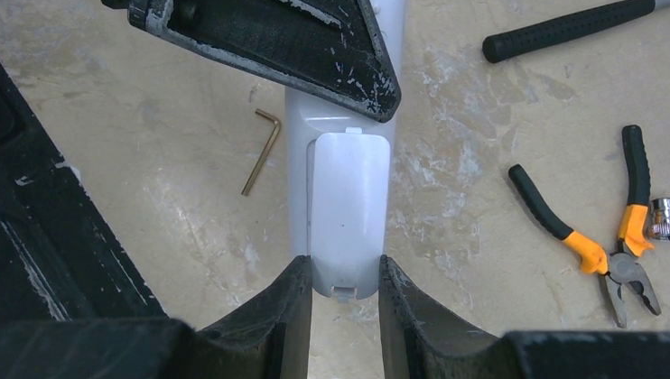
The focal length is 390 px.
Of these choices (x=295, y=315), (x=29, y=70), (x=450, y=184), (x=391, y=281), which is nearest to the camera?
(x=295, y=315)

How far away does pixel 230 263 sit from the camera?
28.3 cm

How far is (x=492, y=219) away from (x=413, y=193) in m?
0.061

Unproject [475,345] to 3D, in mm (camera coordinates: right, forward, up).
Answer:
(14, 38, -16)

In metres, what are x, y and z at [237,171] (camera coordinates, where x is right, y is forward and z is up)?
(-0.070, 0.290, 0.013)

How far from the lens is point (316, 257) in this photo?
14.4 cm

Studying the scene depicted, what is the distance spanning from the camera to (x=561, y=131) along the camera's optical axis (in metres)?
0.284

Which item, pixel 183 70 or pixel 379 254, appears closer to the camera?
pixel 379 254

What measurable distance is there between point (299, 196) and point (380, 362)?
0.179 meters

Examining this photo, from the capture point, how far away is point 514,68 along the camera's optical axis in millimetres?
290

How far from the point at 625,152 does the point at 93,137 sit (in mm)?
394

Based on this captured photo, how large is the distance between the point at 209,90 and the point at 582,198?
287 millimetres

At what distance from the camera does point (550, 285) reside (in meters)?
0.273

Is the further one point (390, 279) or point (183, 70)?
point (183, 70)

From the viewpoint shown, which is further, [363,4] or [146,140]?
[146,140]

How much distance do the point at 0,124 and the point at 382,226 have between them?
309 mm

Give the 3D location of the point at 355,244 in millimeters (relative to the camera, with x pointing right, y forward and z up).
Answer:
(7, 141, -20)

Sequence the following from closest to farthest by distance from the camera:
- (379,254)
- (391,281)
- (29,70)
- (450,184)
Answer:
(391,281)
(379,254)
(450,184)
(29,70)

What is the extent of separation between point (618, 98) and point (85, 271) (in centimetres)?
41.4

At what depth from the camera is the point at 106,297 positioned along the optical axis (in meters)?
0.285

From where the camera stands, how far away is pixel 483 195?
281 millimetres

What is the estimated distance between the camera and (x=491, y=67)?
0.954 ft

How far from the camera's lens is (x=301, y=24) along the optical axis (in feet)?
0.410
